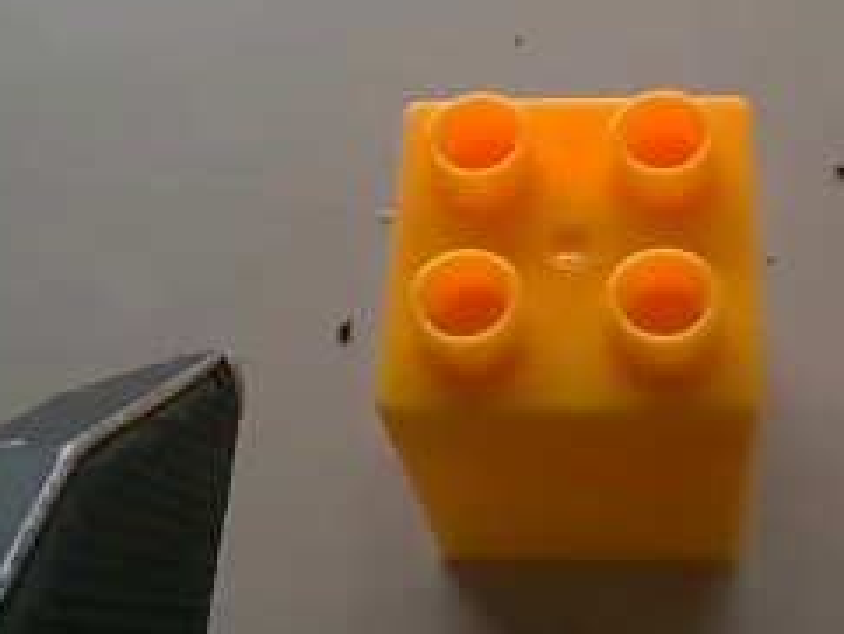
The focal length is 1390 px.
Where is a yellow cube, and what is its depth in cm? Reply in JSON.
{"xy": [576, 352], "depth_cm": 11.5}
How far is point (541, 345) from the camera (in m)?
0.12
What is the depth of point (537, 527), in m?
0.14
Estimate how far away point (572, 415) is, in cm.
11.3
